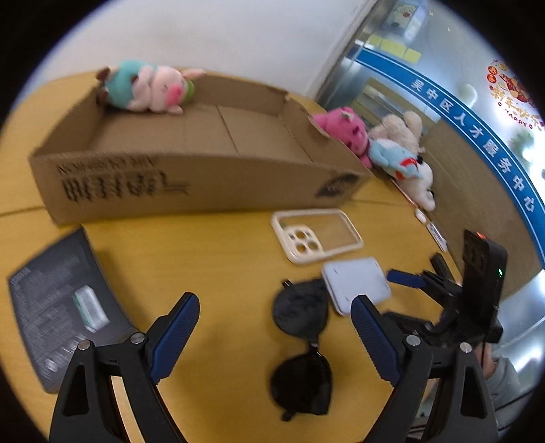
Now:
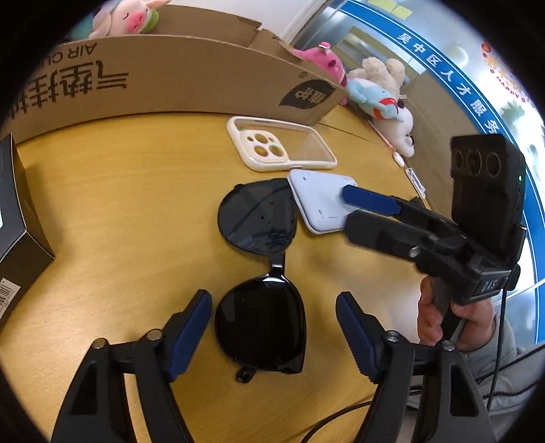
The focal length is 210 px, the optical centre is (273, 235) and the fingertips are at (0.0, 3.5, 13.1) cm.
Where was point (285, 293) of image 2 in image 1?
[319, 362]
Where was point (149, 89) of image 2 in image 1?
[207, 195]
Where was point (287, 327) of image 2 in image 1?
[321, 386]
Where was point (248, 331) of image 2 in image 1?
[294, 389]
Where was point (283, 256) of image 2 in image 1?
[318, 338]
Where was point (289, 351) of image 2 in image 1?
[320, 400]
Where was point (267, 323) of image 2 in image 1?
[307, 383]
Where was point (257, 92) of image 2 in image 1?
[296, 191]
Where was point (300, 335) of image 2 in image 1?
[328, 390]
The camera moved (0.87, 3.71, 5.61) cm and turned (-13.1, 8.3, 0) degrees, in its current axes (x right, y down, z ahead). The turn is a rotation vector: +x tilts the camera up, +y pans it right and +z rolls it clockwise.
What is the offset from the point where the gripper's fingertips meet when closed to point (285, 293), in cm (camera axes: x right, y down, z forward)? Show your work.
Same point in image 1: (319, 362)
Lens distortion: too large to triangulate
Depth by eye ≈ 12.7 cm
Right of the camera = (x - centre x) * depth / focal length = (285 - 273) * 12.7 / 210 = 0.7 cm
Down from the camera = (y - centre y) * depth / focal length = (293 - 235) * 12.7 / 210 = 3.5 cm
From the fingertips = (right, down, depth) - fingertips = (0.7, 3.5, 12.7) - (0.0, 3.5, 13.1) = (0.7, 0.0, -0.4) cm
Is that point where the fingertips would close? yes
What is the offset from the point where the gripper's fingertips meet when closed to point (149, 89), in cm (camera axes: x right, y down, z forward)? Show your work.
Same point in image 1: (207, 195)
Lens distortion: too large to triangulate
Depth by eye ≈ 12.0 cm
Right of the camera ≈ -10.4 cm
Down from the camera ≈ -12.2 cm
From the fingertips = (right, down, depth) - fingertips = (-10.4, -12.2, 12.0) - (0.0, 3.5, 13.1) = (-10.4, -15.7, -1.1) cm
Is that point where the fingertips would close? no
